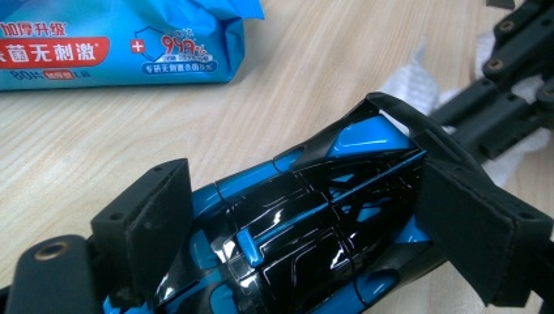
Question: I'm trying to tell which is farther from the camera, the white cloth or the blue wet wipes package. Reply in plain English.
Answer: In terms of distance to the camera, between the white cloth and the blue wet wipes package the larger belongs to the white cloth.

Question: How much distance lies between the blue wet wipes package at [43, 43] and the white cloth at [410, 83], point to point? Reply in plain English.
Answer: Measured point to point, the blue wet wipes package at [43, 43] and the white cloth at [410, 83] are 198 millimetres apart.

